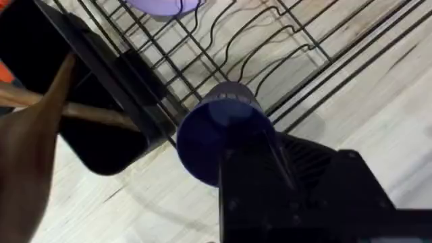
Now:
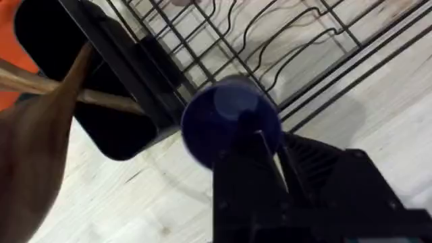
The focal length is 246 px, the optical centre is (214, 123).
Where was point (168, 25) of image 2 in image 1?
[150, 40]
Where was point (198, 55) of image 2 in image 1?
[180, 68]
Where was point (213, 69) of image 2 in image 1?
[195, 82]
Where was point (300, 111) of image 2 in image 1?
[280, 121]
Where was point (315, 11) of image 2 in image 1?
[290, 28]
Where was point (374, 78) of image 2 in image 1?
[345, 89]
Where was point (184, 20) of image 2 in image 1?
[166, 35]
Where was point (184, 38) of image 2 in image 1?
[166, 53]
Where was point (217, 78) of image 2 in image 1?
[200, 90]
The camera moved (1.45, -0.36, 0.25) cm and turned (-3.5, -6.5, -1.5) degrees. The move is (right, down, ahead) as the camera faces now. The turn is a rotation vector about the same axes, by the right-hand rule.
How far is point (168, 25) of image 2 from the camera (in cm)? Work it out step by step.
Same point in image 1: (150, 40)
Lens distortion: small
With the camera's turn undone = (150, 40) rotated by (3.5, 6.5, 1.5) degrees = (180, 24)
Shift in x = 180 - 168 = 12 px
Pixels from centre = 180 - 214 = -34 px
Depth = (focal length * move right - pixels from centre * move ahead) / shift = (246 * 1.45 - (-34) * 0.25) / 12 = (356.7 - (-8.5)) / 12 = 365.2 / 12 = 30.4 cm
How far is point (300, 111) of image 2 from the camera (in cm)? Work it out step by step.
Same point in image 1: (280, 121)
Lens distortion: small
With the camera's turn undone = (280, 121) rotated by (3.5, 6.5, 1.5) degrees = (311, 108)
Shift in x = 311 - 300 = 11 px
Pixels from centre = 311 - 214 = 97 px
Depth = (focal length * move right - pixels from centre * move ahead) / shift = (246 * 1.45 - 97 * 0.25) / 11 = (356.7 - 24.25) / 11 = 332.45 / 11 = 30.2 cm
